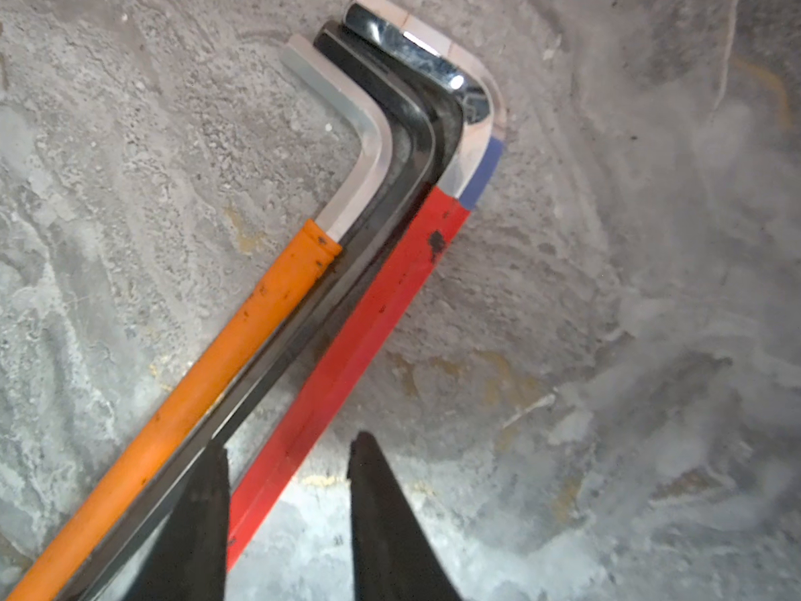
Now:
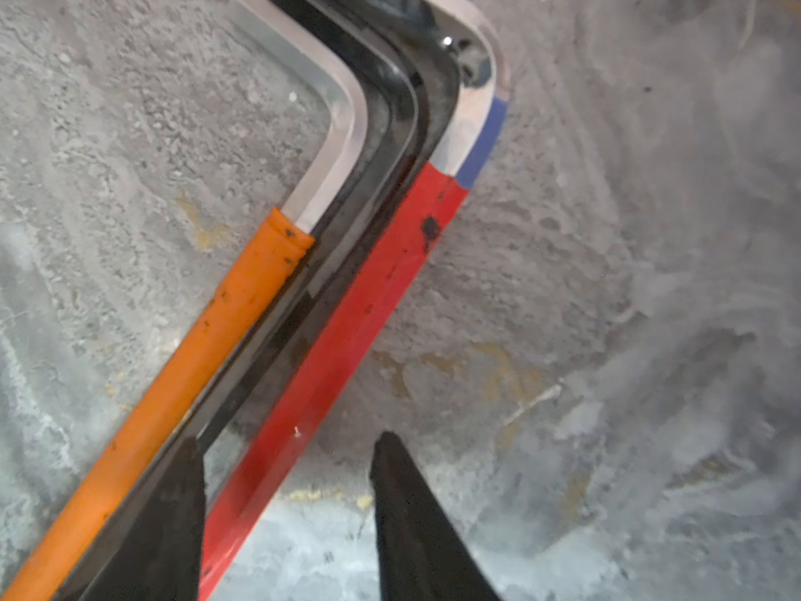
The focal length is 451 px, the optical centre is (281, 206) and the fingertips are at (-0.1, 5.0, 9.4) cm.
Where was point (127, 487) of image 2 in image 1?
[163, 459]
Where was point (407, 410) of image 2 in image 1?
[415, 407]
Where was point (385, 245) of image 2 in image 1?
[398, 255]
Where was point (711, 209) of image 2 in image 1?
[691, 245]
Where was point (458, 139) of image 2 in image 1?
[463, 168]
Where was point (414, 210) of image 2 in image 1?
[424, 226]
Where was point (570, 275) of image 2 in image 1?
[564, 295]
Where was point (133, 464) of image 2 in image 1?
[170, 438]
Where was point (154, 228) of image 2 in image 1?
[203, 231]
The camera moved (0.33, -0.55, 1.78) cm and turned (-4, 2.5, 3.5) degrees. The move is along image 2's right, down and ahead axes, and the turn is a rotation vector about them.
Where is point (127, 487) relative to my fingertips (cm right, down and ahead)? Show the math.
Match in image 1: (163, 459)
Lens distortion: small
Corrected for the turn = (163, 459) rotated by (4, -2.5, -3.5) degrees = (161, 429)
Shift in y = 429 - 487 = -58 px
Pixels from centre = 429 - 206 = 223 px
Depth = (focal length * move down - pixels from centre * move ahead) / shift = (451 * (-0.55) - 223 * 1.78) / (-58) = (-248.05 - 396.94) / (-58) = -644.99 / (-58) = 11.1 cm
Right of the camera: about -3.8 cm
Down from the camera: about 6.5 cm
From the fingertips = (right, down, depth) - fingertips = (-3.8, 6.5, 11.1) - (-0.1, 5.0, 9.4) = (-3.7, 1.5, 1.7) cm
If I closed now, would that point be between the fingertips? no
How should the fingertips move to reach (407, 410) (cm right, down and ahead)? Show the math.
Match in image 1: (415, 407)
Lens distortion: small
Corrected for the turn = (415, 407) rotated by (4, -2.5, -3.5) degrees = (401, 361)
Shift in y = 361 - 410 = -49 px
Pixels from centre = 361 - 206 = 155 px
Depth = (focal length * move down - pixels from centre * move ahead) / shift = (451 * (-0.55) - 155 * 1.78) / (-49) = (-248.05 - 275.9) / (-49) = -523.95 / (-49) = 10.7 cm
Right of the camera: about 3.0 cm
Down from the camera: about 4.6 cm
From the fingertips = (right, down, depth) - fingertips = (3.0, 4.6, 10.7) - (-0.1, 5.0, 9.4) = (3.1, -0.4, 1.3) cm
If I closed now, would that point be between the fingertips? maybe
